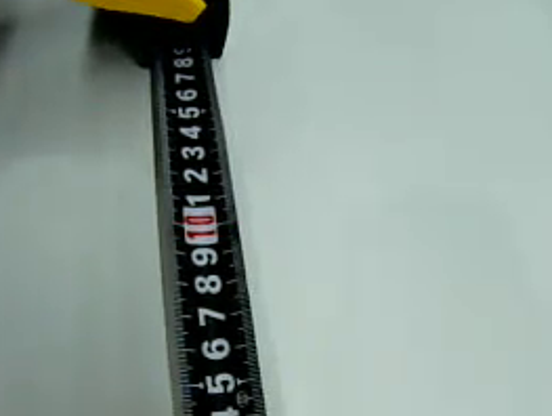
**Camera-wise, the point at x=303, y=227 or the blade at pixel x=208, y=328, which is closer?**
The blade at pixel x=208, y=328.

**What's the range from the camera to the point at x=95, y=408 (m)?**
Roughly 0.119 m from the viewpoint.

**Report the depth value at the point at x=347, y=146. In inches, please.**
Estimated at 6.7 in.

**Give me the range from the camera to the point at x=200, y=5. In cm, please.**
About 15.5 cm from the camera.

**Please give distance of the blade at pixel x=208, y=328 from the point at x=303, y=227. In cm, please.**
It's about 5.1 cm.

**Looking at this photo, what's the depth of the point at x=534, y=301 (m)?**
I'd say 0.146 m.

